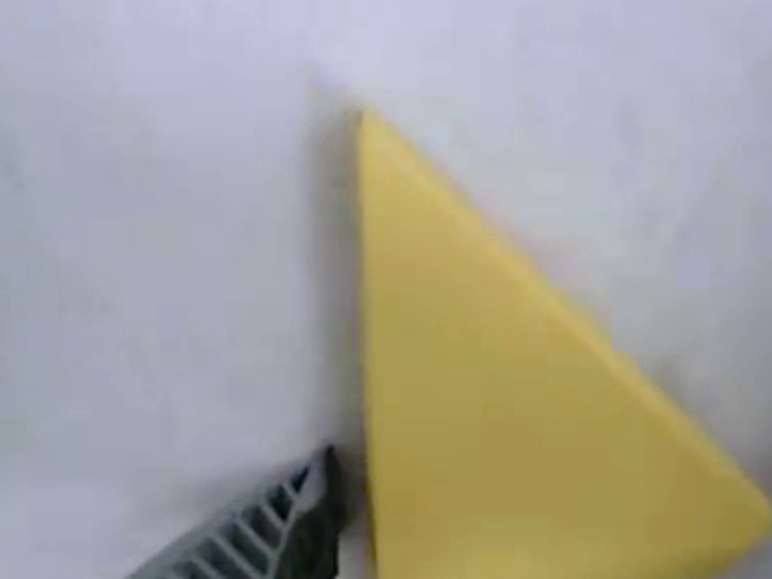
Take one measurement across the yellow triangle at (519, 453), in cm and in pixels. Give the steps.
True size ≈ 4.3 cm
Endpoints: (368, 459), (715, 447)
Size in pixels = √((715 − 368)² + (459 − 447)²) = 347 px
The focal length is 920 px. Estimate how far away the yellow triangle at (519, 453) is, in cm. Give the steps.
Depth = focal length × true size ÷ size in pixels = 920 × 4.3 ÷ 347 = 11.4 cm
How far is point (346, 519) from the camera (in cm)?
12.7
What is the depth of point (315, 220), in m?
0.10
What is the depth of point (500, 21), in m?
0.09
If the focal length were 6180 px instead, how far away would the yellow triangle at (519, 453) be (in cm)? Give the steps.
Depth = focal length × true size ÷ size in pixels = 6180 × 4.3 ÷ 347 = 76.6 cm
